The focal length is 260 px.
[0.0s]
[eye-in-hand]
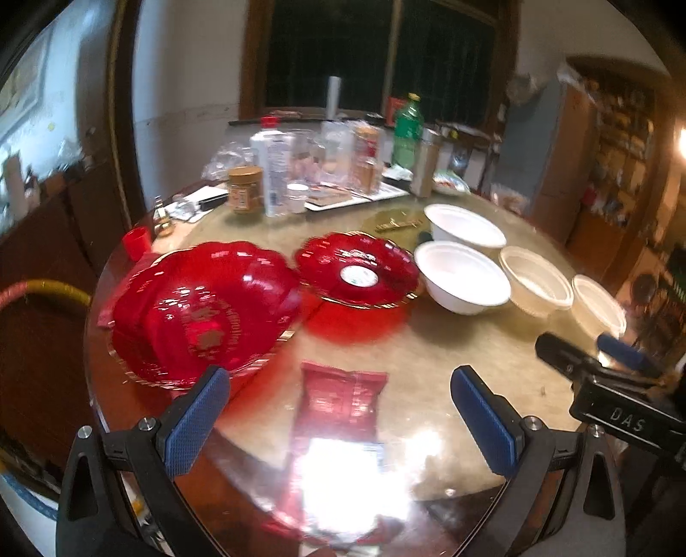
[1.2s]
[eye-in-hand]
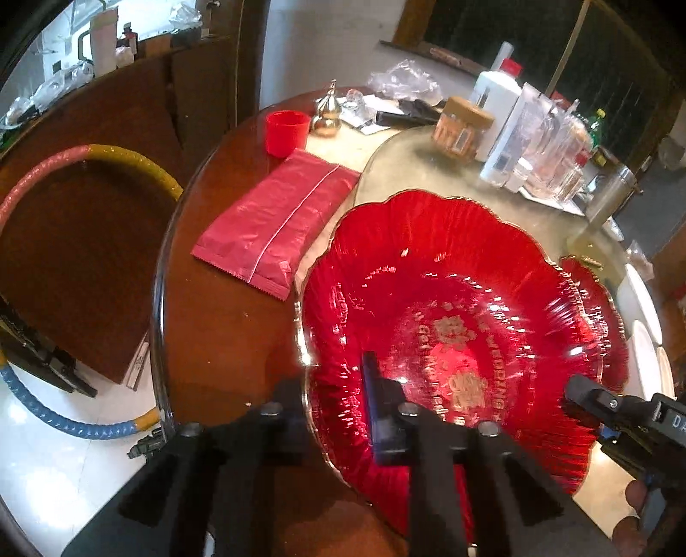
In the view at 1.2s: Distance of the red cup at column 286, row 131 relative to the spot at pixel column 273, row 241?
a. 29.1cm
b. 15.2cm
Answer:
b
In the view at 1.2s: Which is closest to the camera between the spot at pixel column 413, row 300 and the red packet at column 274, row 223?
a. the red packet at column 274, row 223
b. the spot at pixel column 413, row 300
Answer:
b
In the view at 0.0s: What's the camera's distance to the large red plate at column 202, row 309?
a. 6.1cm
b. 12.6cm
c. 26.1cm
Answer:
c
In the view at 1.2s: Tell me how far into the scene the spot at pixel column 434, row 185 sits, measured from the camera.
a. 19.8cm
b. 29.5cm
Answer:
b
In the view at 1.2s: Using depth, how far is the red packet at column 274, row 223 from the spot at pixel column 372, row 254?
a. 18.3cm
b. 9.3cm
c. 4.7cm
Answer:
b
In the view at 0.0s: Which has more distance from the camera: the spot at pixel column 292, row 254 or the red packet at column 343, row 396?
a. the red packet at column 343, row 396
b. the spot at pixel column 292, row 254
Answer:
b
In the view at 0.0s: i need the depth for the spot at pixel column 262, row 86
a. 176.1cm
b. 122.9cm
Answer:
b
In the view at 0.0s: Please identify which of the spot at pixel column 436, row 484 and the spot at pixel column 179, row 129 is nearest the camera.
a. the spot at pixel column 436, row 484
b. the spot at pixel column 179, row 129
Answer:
a
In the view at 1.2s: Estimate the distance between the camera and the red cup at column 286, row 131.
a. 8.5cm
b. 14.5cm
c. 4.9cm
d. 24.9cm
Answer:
d
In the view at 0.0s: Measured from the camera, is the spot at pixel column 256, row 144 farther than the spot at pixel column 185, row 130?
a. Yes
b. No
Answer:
b
